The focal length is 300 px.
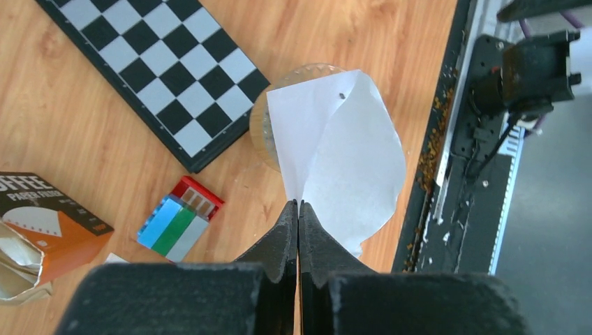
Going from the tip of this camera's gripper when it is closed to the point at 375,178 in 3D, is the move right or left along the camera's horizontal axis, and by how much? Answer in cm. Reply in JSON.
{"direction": "right", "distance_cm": 3.9}

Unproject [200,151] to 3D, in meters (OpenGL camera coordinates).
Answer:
(-0.132, 0.025, -0.393)

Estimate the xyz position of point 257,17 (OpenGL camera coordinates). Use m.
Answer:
(-0.064, 0.227, -0.445)

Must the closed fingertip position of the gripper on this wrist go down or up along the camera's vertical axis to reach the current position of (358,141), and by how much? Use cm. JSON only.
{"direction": "up", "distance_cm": 3.1}

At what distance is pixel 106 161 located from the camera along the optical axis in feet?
1.358

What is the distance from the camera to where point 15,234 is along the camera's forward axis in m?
0.286

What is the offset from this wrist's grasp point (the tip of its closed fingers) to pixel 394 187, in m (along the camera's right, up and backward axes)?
(0.051, 0.008, -0.010)

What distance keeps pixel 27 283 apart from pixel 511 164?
2.103ft

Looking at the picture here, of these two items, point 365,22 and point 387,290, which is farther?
point 365,22

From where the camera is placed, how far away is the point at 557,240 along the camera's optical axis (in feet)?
1.587

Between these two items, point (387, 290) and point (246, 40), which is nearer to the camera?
point (387, 290)

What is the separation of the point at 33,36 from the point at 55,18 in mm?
64

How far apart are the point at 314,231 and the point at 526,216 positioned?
521mm

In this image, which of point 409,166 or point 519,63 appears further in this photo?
point 409,166

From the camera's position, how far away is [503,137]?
0.443 m

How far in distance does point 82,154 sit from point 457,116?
0.555 m

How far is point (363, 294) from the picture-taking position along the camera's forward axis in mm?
32

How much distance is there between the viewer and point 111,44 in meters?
0.384

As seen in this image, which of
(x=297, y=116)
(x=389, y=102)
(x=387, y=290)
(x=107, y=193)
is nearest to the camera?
(x=387, y=290)

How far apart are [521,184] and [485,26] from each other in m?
0.264

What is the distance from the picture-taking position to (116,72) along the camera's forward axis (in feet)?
1.259

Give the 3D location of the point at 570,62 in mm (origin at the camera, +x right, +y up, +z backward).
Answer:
(292, 117, -324)

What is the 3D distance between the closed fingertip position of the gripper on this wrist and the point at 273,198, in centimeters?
29.2

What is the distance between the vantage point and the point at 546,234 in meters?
0.482

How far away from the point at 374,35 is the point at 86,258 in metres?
0.509

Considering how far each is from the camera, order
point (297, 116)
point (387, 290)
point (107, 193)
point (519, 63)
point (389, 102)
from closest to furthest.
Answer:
1. point (387, 290)
2. point (297, 116)
3. point (519, 63)
4. point (107, 193)
5. point (389, 102)

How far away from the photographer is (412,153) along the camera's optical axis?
463 mm
